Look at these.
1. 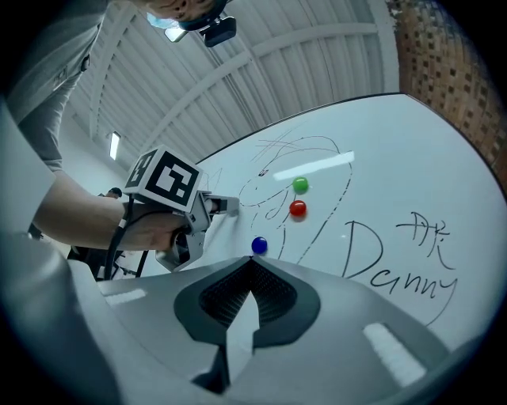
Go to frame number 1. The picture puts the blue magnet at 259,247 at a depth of 0.188 m.
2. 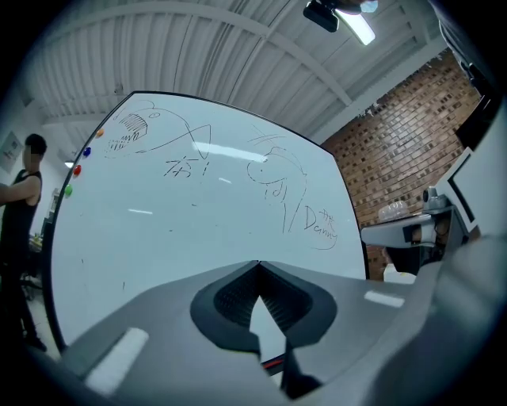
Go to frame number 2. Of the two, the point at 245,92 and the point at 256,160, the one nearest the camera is the point at 256,160.
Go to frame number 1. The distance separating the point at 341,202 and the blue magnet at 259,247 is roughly 0.150 m.
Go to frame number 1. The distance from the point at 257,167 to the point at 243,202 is 0.111 m.
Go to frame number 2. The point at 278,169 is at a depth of 0.406 m.
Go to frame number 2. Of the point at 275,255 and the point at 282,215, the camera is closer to the point at 275,255.
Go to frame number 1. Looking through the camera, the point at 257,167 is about 0.329 m away.
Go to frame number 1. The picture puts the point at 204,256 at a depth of 0.252 m.
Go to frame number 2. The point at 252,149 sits 0.390 m from the camera.
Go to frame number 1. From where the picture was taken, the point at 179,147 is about 1.997 m away.
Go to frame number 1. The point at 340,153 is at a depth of 0.206 m.
